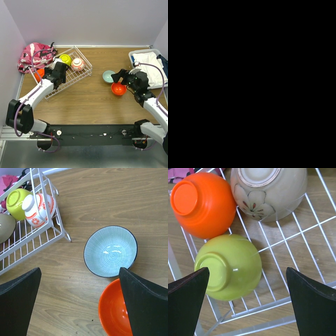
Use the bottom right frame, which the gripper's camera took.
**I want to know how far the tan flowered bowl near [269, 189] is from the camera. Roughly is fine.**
Approx. 6 in

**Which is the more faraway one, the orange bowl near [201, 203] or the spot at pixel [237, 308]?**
The spot at pixel [237, 308]

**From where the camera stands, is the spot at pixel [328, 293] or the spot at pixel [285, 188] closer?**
The spot at pixel [328, 293]

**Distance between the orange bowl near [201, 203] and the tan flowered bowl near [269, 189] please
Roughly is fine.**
Approx. 4 in

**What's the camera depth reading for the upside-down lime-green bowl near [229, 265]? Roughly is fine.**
Approx. 7 in

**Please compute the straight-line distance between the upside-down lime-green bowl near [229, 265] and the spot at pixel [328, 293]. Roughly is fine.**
Approx. 5 in

